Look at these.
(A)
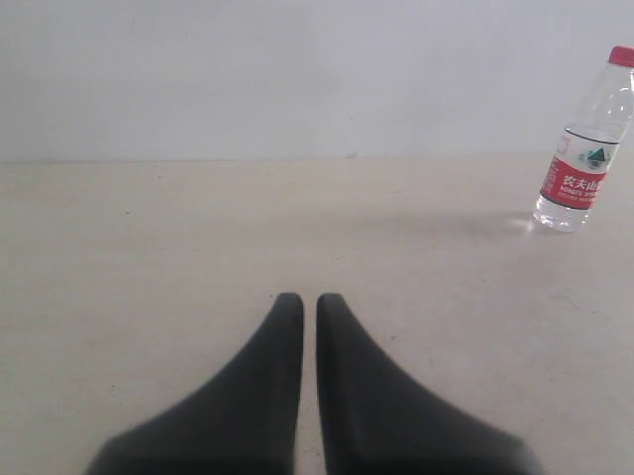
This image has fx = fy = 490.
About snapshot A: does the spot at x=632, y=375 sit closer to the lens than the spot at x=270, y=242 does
yes

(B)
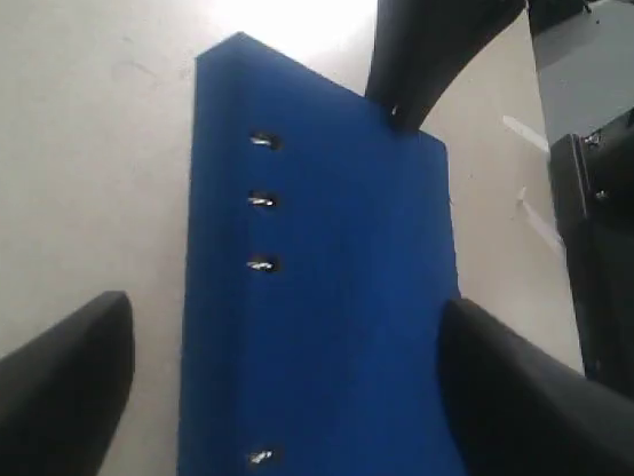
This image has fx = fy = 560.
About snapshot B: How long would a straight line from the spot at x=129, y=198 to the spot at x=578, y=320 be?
approx. 31.3 cm

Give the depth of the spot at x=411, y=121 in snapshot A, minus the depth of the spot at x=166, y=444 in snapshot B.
53.7 cm

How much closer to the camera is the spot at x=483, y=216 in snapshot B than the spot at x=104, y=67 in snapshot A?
18.6 cm

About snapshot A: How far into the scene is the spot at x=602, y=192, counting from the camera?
approx. 78.6 cm

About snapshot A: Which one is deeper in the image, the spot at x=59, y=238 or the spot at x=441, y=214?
the spot at x=441, y=214

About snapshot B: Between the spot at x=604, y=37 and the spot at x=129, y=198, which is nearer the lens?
the spot at x=129, y=198

